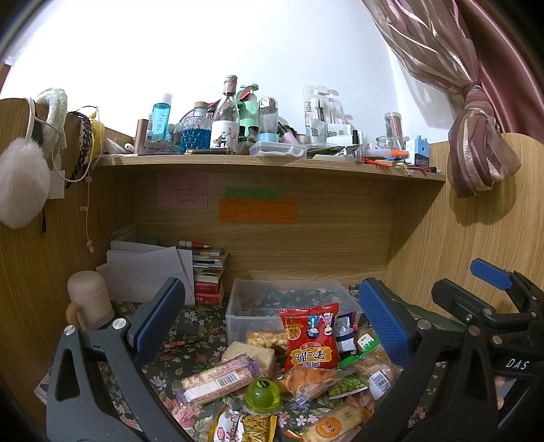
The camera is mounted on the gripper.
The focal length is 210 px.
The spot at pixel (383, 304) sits 7.9 cm from the camera.
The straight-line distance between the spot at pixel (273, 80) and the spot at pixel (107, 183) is 50.7 cm.
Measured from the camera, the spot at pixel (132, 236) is 48.1 cm away.
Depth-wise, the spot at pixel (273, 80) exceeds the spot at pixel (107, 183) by 13.9 cm.
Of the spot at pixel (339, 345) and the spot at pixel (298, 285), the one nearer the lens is the spot at pixel (339, 345).
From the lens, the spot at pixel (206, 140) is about 34.2 cm away.
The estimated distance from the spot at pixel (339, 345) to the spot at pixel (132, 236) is 55.2 cm.
